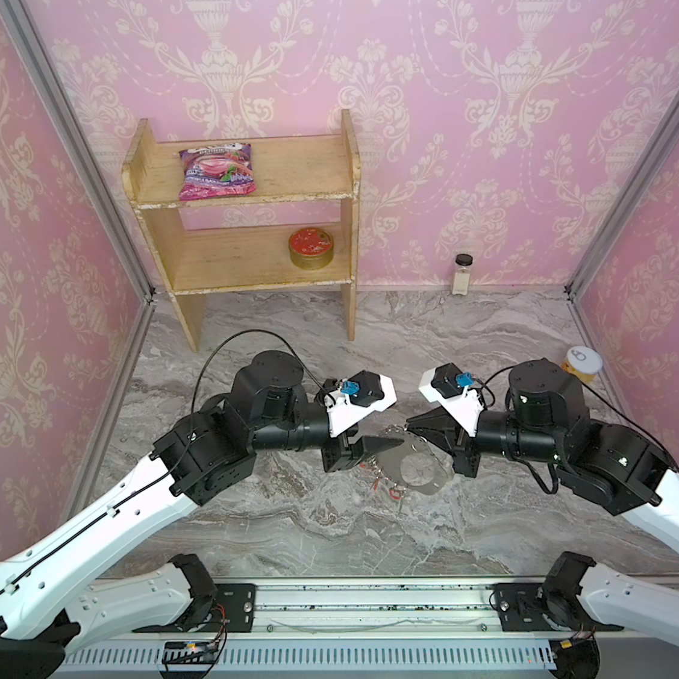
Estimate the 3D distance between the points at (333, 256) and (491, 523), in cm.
62.8
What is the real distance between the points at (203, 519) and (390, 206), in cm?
78.9
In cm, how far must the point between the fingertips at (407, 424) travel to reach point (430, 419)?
5.0
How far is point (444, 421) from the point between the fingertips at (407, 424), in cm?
7.6
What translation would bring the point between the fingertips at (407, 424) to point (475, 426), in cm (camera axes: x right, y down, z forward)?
7.2, -1.4, -7.9
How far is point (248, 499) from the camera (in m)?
0.870
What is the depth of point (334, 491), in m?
0.880
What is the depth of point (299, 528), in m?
0.835
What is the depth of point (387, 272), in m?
1.235
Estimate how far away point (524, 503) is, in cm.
85.9
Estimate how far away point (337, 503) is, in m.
0.863
